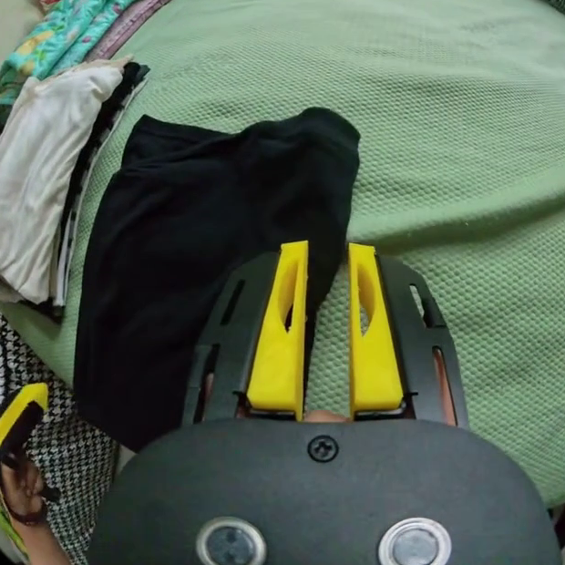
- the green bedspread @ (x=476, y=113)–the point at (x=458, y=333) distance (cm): 25.5
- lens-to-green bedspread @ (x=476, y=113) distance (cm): 19.3
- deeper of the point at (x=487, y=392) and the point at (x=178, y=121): point at (x=178, y=121)
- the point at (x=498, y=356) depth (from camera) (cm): 16.4
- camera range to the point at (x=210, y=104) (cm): 25.9
